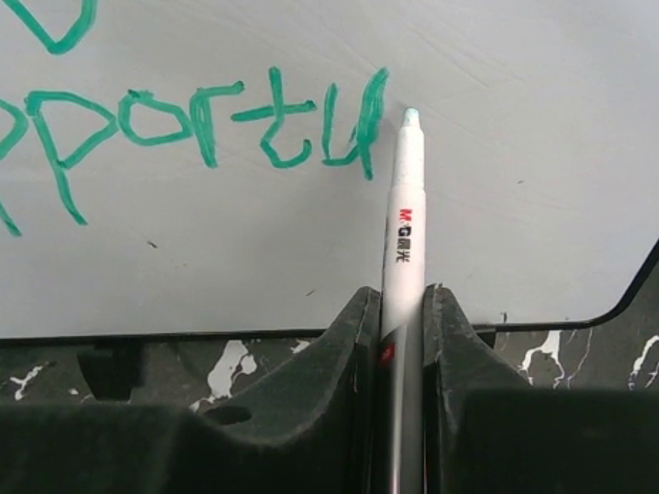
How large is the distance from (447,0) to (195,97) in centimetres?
7.6

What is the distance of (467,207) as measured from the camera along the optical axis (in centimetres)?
21.9

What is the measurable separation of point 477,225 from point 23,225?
0.154 meters

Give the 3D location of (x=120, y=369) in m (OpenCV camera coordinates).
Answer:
(-0.084, 0.050, 0.271)

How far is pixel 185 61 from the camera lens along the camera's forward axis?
0.573ft

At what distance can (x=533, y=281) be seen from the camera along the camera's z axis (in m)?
0.254

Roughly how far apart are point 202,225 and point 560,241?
0.134m

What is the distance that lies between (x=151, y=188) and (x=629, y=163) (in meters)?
0.161

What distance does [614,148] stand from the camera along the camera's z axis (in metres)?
0.198

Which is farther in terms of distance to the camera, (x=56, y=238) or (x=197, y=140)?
(x=56, y=238)

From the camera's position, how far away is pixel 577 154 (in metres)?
0.199

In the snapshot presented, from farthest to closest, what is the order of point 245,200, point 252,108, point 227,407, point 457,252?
point 457,252 > point 245,200 > point 252,108 > point 227,407

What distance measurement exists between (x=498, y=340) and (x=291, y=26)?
0.201m

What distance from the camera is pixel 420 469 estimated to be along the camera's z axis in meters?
0.107

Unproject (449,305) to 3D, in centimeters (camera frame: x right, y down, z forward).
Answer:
(2.5, 1.2, 12.7)

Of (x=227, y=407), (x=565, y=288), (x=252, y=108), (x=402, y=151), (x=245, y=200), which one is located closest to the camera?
(x=227, y=407)

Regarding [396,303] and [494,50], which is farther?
[494,50]

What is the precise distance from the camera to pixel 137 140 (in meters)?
0.195

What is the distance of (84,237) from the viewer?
22.5cm

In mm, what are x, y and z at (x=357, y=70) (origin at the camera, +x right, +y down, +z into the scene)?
(9, -50, 176)

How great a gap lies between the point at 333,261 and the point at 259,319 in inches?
1.85

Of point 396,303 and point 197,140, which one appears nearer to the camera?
point 396,303

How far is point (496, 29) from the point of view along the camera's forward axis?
0.165 m
